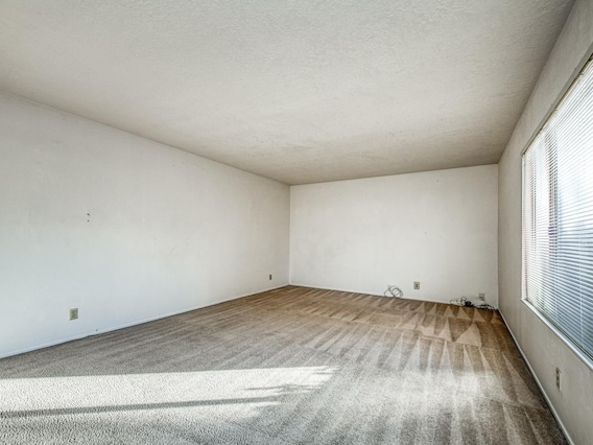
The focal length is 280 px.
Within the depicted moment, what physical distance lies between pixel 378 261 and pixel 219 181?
11.2 feet

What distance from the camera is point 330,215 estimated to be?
6277 mm

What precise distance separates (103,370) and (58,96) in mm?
2576

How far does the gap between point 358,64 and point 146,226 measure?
11.0 ft

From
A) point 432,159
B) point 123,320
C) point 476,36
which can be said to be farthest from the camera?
point 432,159

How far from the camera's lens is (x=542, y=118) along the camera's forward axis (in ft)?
6.82

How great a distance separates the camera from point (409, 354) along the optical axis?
111 inches

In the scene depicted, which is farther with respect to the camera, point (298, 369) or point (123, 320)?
point (123, 320)

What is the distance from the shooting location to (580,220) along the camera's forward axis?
4.94 ft

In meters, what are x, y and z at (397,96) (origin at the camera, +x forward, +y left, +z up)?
(2.51, -0.92, 1.14)

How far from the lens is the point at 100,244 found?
137 inches

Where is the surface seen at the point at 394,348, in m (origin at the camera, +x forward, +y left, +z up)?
(2.98, -1.06, -1.35)

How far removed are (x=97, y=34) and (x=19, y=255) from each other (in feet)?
7.63

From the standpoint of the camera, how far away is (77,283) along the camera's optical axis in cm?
328

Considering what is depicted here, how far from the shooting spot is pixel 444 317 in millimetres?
4102

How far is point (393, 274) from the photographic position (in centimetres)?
547

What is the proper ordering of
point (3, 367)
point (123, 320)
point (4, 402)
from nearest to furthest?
point (4, 402), point (3, 367), point (123, 320)

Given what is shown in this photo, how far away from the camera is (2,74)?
2478mm

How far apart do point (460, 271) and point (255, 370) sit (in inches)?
159

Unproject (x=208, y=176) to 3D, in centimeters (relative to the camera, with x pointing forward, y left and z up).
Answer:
(476, 145, 77)

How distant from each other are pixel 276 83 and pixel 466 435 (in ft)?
9.20

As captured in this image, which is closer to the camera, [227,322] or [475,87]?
[475,87]

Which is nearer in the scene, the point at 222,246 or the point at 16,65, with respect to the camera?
the point at 16,65
